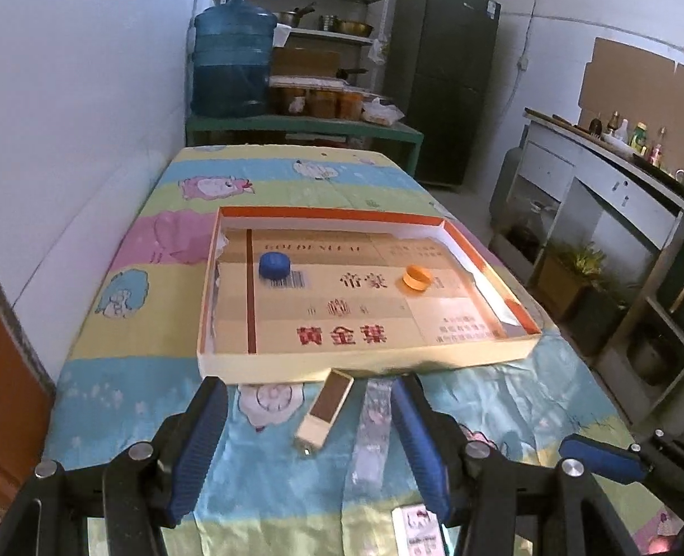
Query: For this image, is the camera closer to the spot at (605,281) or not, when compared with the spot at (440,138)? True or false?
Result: True
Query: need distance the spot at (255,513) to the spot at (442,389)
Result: Roughly 16.7 cm
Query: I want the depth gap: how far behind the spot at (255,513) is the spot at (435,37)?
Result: Roughly 152.2 cm
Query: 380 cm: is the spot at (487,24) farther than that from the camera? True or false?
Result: False
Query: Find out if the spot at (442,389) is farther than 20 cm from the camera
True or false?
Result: True
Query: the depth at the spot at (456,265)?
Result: Roughly 41.0 cm
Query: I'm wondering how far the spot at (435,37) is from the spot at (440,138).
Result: Roughly 70.2 cm
